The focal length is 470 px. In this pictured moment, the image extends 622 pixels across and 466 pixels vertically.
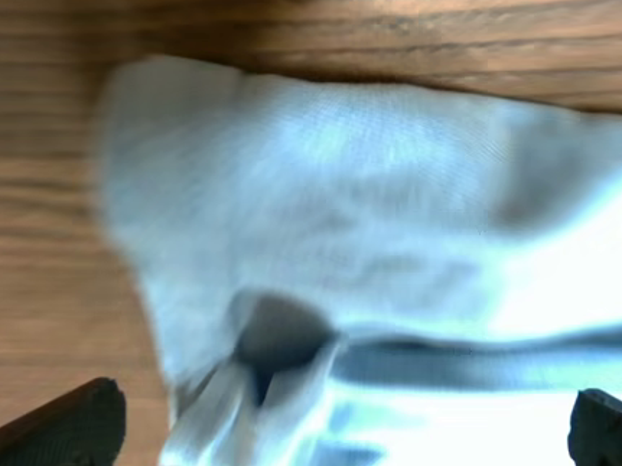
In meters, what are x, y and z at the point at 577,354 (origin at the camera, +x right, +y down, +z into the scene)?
(0.077, 0.035, 0.129)

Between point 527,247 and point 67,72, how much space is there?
0.104 m

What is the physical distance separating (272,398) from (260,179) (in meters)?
0.066

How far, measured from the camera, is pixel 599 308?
119mm

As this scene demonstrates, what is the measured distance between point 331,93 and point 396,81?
13 millimetres

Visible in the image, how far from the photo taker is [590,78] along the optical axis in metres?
0.091

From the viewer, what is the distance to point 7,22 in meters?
0.088

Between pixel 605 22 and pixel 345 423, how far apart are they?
0.123m

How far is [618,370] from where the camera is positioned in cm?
12.9

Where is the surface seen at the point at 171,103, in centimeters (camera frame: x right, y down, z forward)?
(-2.8, -2.6, 9.7)

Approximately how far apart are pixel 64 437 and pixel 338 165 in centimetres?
7.0

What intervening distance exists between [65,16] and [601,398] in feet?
0.392

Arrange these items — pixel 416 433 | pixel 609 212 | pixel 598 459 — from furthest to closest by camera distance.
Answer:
pixel 416 433 → pixel 609 212 → pixel 598 459

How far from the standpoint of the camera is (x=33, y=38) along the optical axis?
9.0cm

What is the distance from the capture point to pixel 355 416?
139 mm

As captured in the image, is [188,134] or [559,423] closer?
[188,134]

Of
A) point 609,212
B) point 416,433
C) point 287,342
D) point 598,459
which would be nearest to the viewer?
point 598,459

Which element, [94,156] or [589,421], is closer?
[589,421]

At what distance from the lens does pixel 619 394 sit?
0.432 feet

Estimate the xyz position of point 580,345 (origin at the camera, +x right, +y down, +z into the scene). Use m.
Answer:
(0.078, 0.033, 0.129)

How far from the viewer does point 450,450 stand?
0.174m

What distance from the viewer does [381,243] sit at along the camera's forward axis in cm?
11.0

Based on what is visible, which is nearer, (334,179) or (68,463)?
(68,463)
